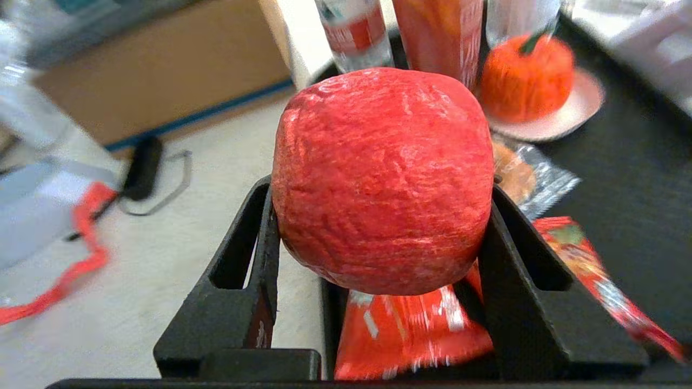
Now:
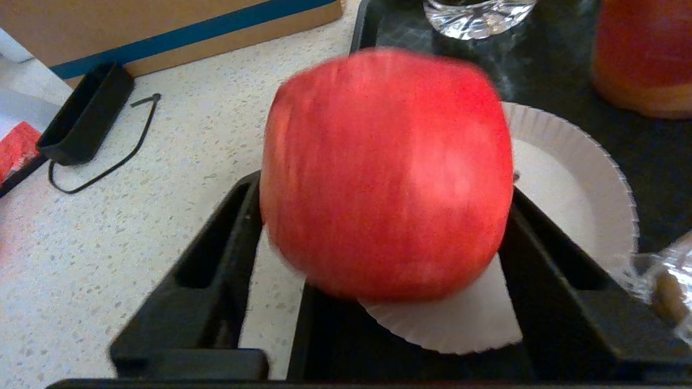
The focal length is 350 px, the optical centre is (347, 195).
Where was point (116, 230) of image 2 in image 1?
[188, 226]
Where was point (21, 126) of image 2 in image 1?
[94, 181]
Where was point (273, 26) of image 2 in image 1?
[256, 103]
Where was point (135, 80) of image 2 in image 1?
[166, 145]
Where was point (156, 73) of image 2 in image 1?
[180, 140]
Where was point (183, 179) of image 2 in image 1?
[223, 192]
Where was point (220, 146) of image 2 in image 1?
[241, 172]
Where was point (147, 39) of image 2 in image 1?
[175, 119]
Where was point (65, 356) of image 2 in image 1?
[182, 286]
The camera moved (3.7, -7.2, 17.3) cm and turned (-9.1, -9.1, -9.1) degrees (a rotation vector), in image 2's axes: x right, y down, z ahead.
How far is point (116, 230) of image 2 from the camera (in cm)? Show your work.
Same point in image 1: (188, 226)
Lens distortion: small
With the camera's turn undone = (188, 226) rotated by (9.1, 9.1, 9.1) degrees = (252, 150)
Parallax in x = 252 - 116 = 136 px
Pixels from centre = 252 - 347 = -95 px
Depth = (focal length × move right - pixels from centre × move ahead) / parallax = (350 × 3.7 - (-95) × 17.3) / 136 = (1295 - (-1643.5)) / 136 = 2938.5 / 136 = 21.6 cm
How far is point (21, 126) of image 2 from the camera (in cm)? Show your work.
Same point in image 1: (94, 181)
Lens distortion: small
With the camera's turn undone = (94, 181) rotated by (9.1, 9.1, 9.1) degrees = (174, 95)
Parallax in x = 174 - 21 = 153 px
Pixels from centre = 174 - 347 = -173 px
Depth = (focal length × move right - pixels from centre × move ahead) / parallax = (350 × 3.7 - (-173) × 17.3) / 153 = (1295 - (-2992.9)) / 153 = 4287.9 / 153 = 28.0 cm
